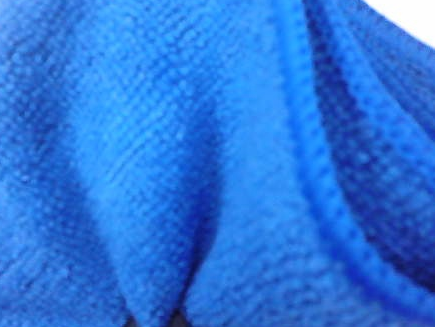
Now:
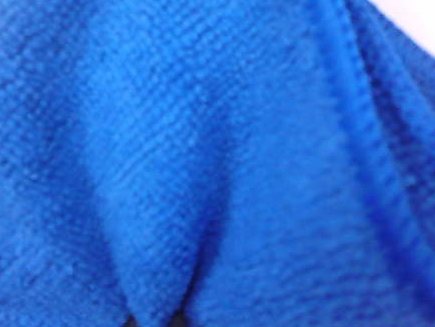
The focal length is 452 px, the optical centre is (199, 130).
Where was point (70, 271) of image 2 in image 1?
moved
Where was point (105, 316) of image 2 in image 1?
moved
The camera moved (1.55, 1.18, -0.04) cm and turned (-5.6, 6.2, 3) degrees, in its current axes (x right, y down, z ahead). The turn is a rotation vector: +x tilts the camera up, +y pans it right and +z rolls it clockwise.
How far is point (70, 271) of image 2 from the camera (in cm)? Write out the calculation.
In image 1: it moved, so can't triangulate
Estimated depth ≈ 10.0 cm
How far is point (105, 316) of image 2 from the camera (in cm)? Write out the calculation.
In image 1: it moved, so can't triangulate
Estimated depth ≈ 10.1 cm
